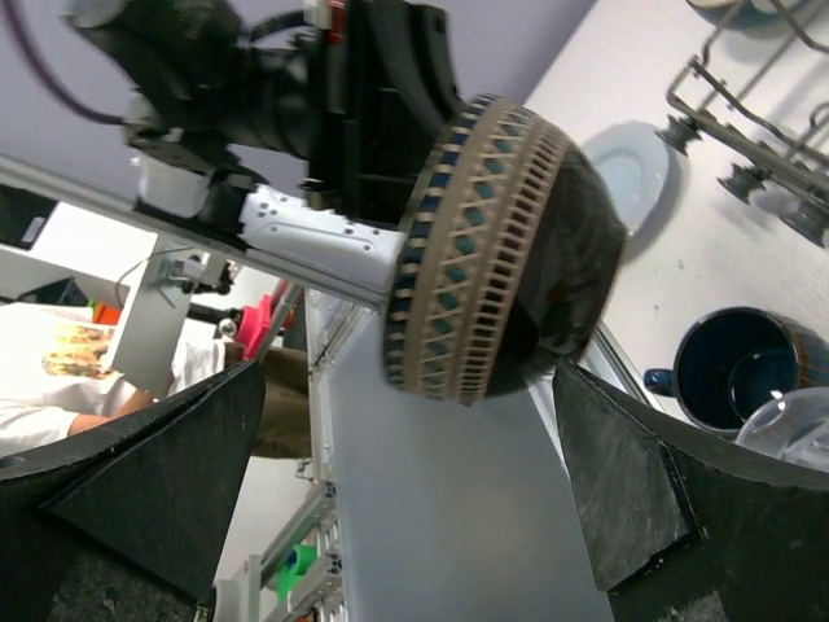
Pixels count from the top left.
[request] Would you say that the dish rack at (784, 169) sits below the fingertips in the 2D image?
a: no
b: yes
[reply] a: no
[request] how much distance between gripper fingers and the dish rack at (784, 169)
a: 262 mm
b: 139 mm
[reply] a: 262 mm
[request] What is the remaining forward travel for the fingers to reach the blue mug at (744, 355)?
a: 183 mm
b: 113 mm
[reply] b: 113 mm
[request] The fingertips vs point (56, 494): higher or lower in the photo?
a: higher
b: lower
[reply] a: higher
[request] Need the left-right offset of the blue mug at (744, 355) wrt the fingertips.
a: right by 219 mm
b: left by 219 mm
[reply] a: right by 219 mm
